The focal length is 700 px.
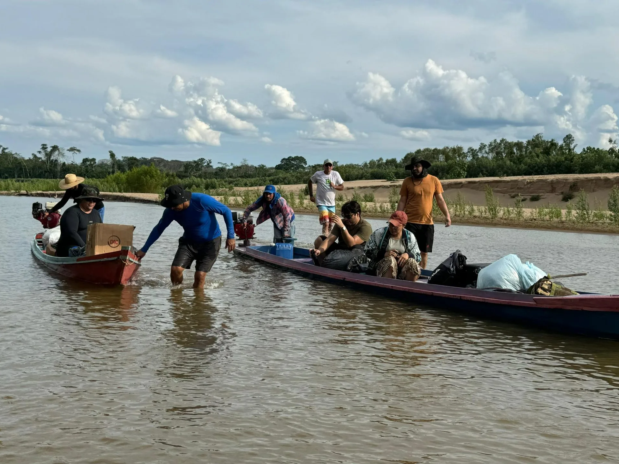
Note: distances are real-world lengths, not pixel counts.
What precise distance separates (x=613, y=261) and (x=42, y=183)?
73.4 m

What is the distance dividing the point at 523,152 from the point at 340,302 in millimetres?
70883

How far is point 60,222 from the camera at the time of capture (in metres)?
11.8

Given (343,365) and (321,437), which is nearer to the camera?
(321,437)

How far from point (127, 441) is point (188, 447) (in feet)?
1.29

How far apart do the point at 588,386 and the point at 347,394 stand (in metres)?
2.08

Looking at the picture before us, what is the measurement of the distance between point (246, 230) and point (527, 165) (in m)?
47.2

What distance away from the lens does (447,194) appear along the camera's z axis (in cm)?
5152

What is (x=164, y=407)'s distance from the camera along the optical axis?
5.13m

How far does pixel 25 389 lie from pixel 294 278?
6.77 m

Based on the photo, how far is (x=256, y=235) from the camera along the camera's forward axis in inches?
919

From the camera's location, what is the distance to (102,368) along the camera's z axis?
611 centimetres

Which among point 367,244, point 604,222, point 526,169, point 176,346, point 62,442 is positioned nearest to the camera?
point 62,442

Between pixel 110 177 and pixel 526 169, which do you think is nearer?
pixel 526 169

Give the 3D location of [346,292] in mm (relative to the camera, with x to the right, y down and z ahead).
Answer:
(548, 899, 10509)

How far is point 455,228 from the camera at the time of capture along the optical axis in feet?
87.1

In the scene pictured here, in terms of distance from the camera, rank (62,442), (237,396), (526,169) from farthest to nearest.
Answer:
(526,169) → (237,396) → (62,442)

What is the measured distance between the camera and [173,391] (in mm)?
5511

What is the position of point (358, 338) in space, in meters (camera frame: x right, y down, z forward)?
(0.53, 1.14, 7.50)

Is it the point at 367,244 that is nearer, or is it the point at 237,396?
the point at 237,396

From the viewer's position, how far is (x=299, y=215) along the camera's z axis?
115 feet

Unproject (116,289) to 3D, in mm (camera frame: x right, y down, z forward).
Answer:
(-2848, 846, 10548)

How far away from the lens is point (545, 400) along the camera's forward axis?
544 centimetres
